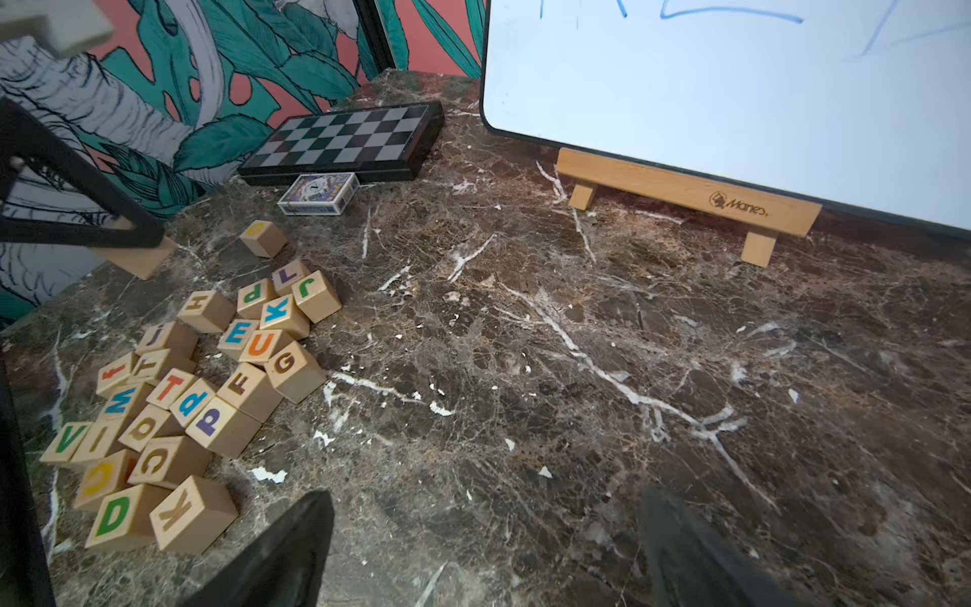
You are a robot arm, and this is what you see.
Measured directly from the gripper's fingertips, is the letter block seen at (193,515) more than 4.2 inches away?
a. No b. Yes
b
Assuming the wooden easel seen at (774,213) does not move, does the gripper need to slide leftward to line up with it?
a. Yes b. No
b
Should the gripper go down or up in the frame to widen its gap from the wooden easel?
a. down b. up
a
